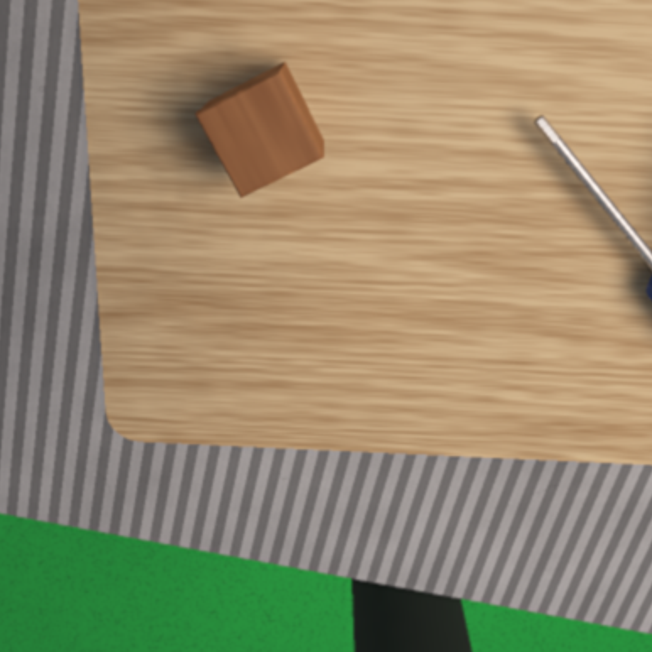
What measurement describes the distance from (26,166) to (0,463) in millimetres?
134

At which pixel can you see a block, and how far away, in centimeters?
(262, 130), 23.9 centimeters

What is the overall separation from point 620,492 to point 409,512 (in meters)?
0.092

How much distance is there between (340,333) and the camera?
0.303 meters

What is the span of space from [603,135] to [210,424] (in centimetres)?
19.2

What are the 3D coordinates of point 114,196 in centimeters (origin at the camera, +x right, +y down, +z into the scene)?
(-7.9, -4.8, 27.9)

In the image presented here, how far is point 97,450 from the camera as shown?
0.327 m

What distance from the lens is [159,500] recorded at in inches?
13.32

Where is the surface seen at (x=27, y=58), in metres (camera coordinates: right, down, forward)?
(-0.105, -0.094, 0.260)

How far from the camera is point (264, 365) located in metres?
0.309

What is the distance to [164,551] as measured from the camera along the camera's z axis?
135.4 centimetres

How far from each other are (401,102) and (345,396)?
0.396ft

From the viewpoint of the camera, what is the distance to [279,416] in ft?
1.046

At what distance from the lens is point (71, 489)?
33.6 cm

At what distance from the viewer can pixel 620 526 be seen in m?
0.343
